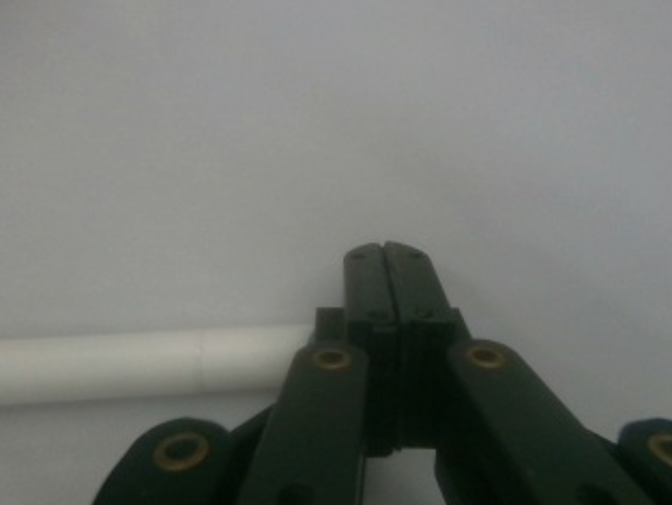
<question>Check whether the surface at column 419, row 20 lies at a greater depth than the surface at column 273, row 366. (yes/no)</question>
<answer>Yes</answer>
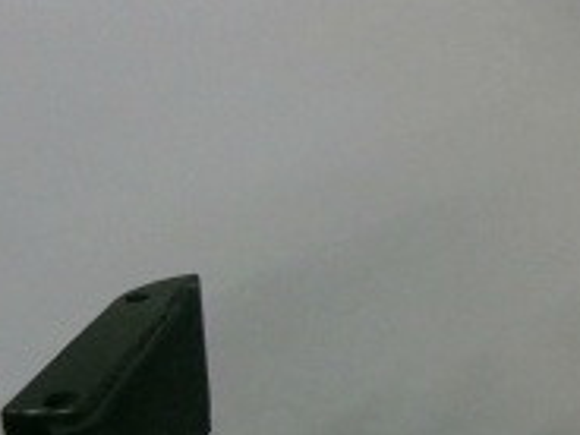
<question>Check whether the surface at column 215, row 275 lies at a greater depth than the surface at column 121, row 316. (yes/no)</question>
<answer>Yes</answer>
